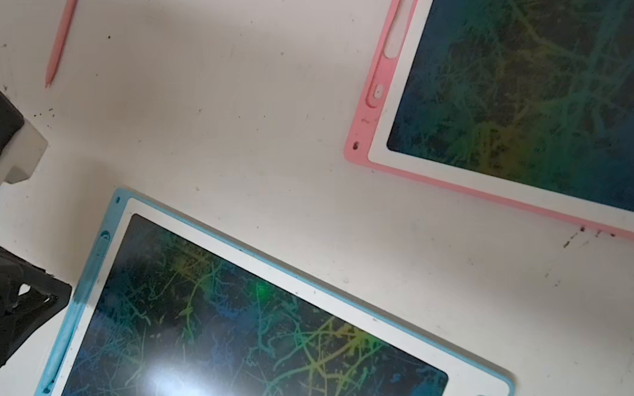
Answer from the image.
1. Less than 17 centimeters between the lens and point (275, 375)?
no
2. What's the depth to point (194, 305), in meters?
It's roughly 0.253 meters from the lens.
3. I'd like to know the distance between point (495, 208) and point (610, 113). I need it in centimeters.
My estimate is 6.8 centimeters.
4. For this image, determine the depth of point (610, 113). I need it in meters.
About 0.228 meters from the camera.
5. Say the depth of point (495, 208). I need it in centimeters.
About 23.1 centimeters.
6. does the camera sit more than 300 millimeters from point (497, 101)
no
